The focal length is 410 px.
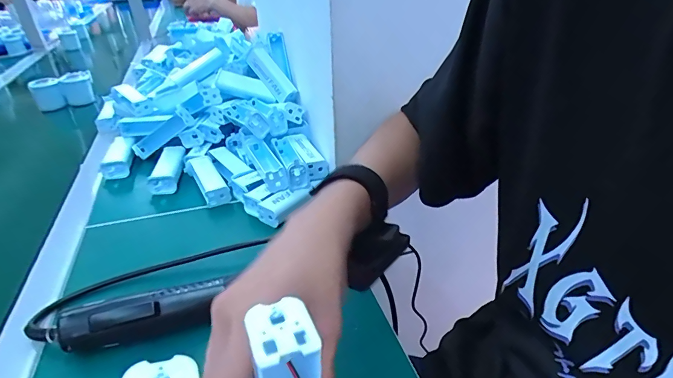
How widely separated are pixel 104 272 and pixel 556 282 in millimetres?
489

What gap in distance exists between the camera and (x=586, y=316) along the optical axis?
264mm

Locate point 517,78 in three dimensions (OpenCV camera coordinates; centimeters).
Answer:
(11.6, -7.0, 26.0)

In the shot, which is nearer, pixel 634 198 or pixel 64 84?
pixel 634 198

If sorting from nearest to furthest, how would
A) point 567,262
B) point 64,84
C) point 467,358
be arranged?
point 567,262 → point 467,358 → point 64,84

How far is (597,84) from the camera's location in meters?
0.214

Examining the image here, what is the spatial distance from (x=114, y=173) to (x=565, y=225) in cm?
61.2

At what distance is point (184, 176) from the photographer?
2.004ft

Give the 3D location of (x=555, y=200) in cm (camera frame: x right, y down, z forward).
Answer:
(14.1, 0.8, 26.2)

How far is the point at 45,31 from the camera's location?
2049mm

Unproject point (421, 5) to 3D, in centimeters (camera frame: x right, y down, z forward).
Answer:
(12.0, -25.9, 57.4)

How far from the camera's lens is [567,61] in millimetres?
227

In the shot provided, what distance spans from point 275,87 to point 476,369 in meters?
0.497

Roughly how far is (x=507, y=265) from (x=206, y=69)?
64.2 centimetres

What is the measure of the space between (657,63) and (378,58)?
406 millimetres

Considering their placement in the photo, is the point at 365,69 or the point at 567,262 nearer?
the point at 567,262

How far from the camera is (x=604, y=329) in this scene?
0.254m

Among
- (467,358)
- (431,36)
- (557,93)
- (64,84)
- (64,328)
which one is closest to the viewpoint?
(557,93)

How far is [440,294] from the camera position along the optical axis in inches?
25.35

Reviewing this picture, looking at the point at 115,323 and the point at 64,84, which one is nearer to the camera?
the point at 115,323

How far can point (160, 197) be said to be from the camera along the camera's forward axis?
0.576m

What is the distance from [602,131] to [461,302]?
0.475m

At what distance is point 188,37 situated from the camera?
100.0 cm
